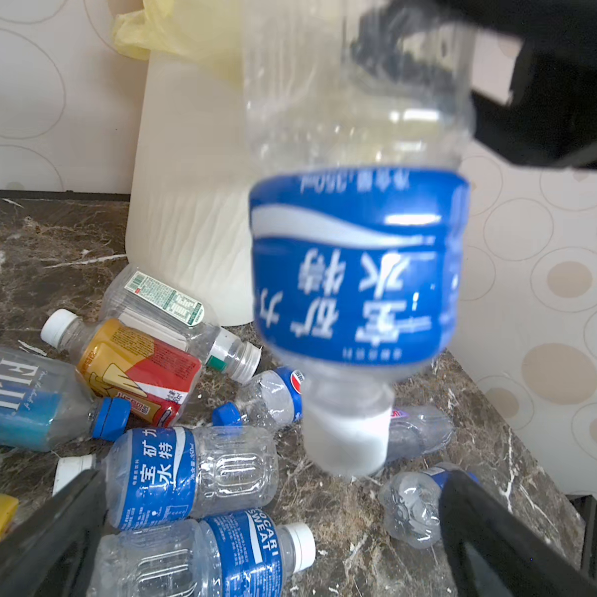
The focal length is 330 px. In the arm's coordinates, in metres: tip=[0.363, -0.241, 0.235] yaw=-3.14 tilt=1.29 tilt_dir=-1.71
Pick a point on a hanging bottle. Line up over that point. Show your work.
Hanging bottle: at (354, 268)
Spot straight below the gripper: (144, 582)
Error right in the picture: about -0.005 m (measured in the arm's xy plane; from this camera angle, the point appears right of the landing spot)
Error up in the picture: about 0.030 m
Picture right, in the arm's axes = (cos(yaw), sin(yaw)) = (cos(-3.14), sin(-3.14)) = (-1.000, -0.002)
Picture up, in the arm's axes = (-sin(yaw), cos(yaw)) = (0.002, -1.000)
Move = error right * picture right + error up * picture up = -0.005 * (-1.000, -0.002) + 0.030 * (0.002, -1.000) = (0.005, -0.030) m
Goal = tip + move = (0.363, -0.241) + (0.005, -0.030) = (0.368, -0.271) m
Distance to move = sqrt(0.005^2 + (-0.030)^2) = 0.030 m
Lined up to begin with (within 0.02 m)? 0.030 >= 0.02, so no
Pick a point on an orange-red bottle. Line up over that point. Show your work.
Orange-red bottle: at (140, 372)
Spot straight below the gripper: (144, 582)
Error right in the picture: about -0.037 m
Error up in the picture: about 0.126 m
Picture right, in the arm's axes = (cos(yaw), sin(yaw)) = (cos(-3.14), sin(-3.14)) = (-1.000, -0.002)
Picture up, in the arm's axes = (-sin(yaw), cos(yaw)) = (0.002, -1.000)
Move = error right * picture right + error up * picture up = -0.037 * (-1.000, -0.002) + 0.126 * (0.002, -1.000) = (0.037, -0.126) m
Goal = tip + move = (0.363, -0.241) + (0.037, -0.126) = (0.400, -0.367) m
Distance to move = sqrt(0.037^2 + (-0.126)^2) = 0.131 m
Lined up to begin with (within 0.02 m)? 0.131 >= 0.02, so no
